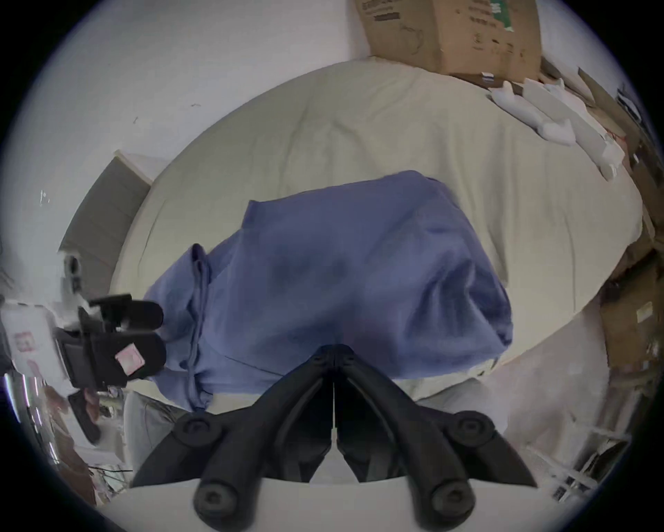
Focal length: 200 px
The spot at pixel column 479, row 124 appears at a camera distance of 0.190 m.
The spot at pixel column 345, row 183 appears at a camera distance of 0.205 m.
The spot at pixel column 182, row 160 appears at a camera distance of 0.618 m.
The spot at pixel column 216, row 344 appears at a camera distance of 0.167 m.
